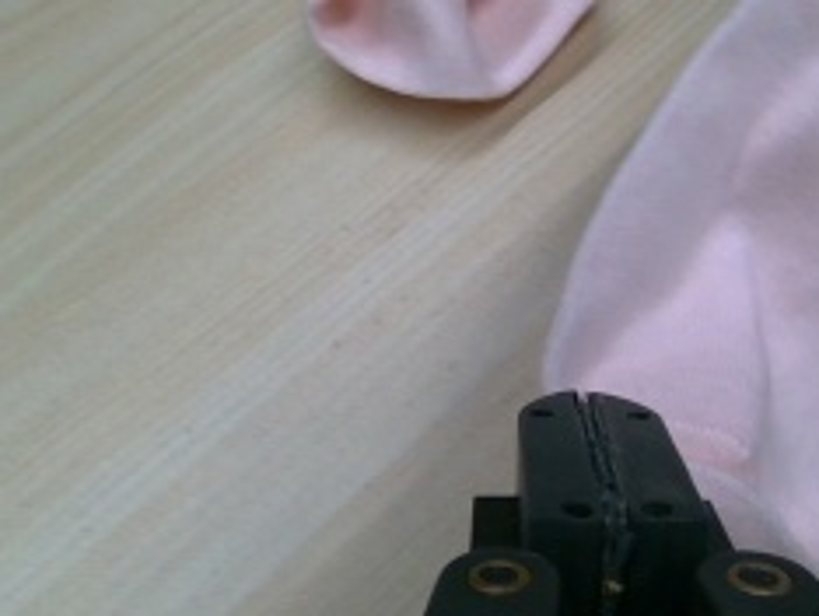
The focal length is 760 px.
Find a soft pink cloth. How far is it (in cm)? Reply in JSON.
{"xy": [432, 47], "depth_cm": 16.6}
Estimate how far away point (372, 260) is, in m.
0.167
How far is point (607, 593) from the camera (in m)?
0.079
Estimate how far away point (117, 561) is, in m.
0.142
